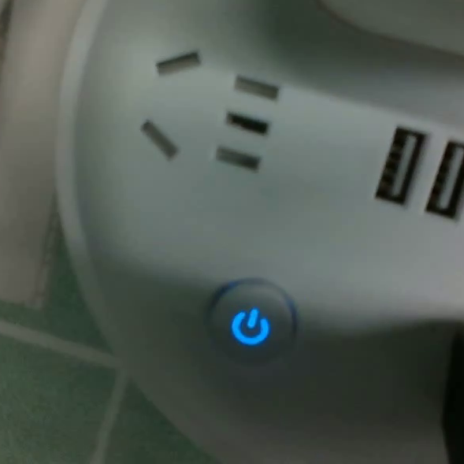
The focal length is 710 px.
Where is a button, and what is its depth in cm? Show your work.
Pixel: (250, 317)
Opposite edges: (209, 321), (295, 321)
Size in the image = 295 - 209 = 86 px
Real size ≈ 1.5 cm
Distance = focal length * real size / size in the image = 710 * 1.5 / 86 = 12.4 cm
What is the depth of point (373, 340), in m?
0.125
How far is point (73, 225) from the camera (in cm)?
13.2
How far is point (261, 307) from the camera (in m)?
0.126
